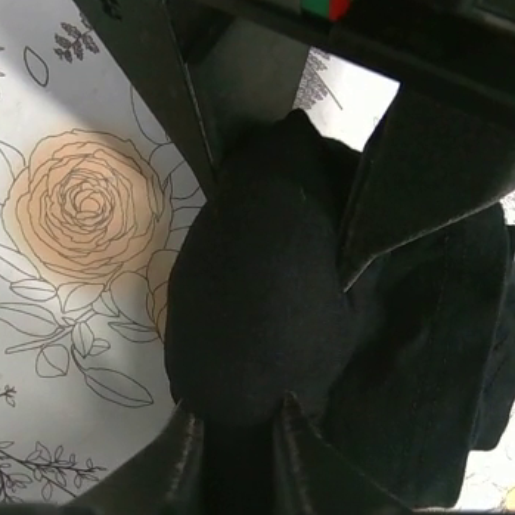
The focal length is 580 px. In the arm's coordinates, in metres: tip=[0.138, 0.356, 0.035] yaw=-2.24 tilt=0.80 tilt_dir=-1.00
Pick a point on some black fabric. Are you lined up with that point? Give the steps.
Black fabric: pixel (405, 366)
Spot straight below the gripper: (219, 389)
Offset right in the image ≈ 0.042 m
Offset up in the image ≈ 0.010 m
Image right, in the arm's axes = (cos(yaw), sin(yaw)) = (cos(-2.24), sin(-2.24)) = (-0.620, -0.784)
Image up, in the arm's axes = (-sin(yaw), cos(yaw)) = (0.784, -0.620)
Move = offset right × image right + offset up × image up = 0.042 × (-0.620, -0.784) + 0.010 × (0.784, -0.620) = (-0.018, -0.039) m
New position = tip + move = (0.138, 0.356) + (-0.018, -0.039) = (0.120, 0.317) m
Distance to move = √((-0.018)² + (-0.039)²) = 0.043 m
Lined up (within 0.02 m)? 0.043 ≥ 0.02, so no
